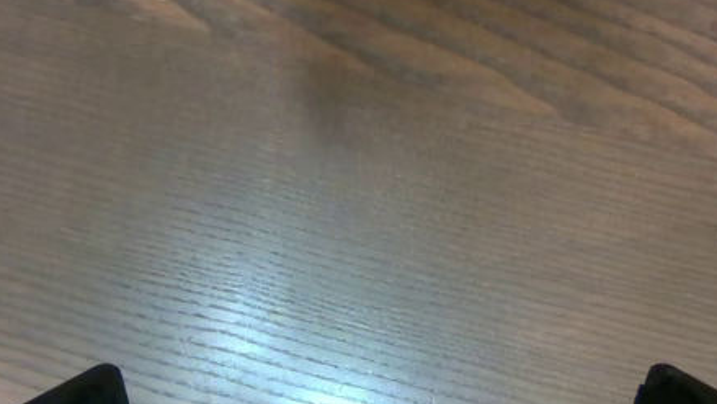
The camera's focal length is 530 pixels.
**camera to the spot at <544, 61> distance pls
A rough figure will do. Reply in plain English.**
Somewhere near 0.24m.

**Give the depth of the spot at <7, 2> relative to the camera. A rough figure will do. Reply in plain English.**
0.24m from the camera.

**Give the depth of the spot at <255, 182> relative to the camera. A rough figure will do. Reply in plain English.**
Its depth is about 0.25m.

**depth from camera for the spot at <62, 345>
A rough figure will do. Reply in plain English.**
Estimated at 0.25m.

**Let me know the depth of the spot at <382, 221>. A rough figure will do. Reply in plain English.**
I'd say 0.25m.

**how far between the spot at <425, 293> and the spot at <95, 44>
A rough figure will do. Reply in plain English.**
Estimated: 0.19m.

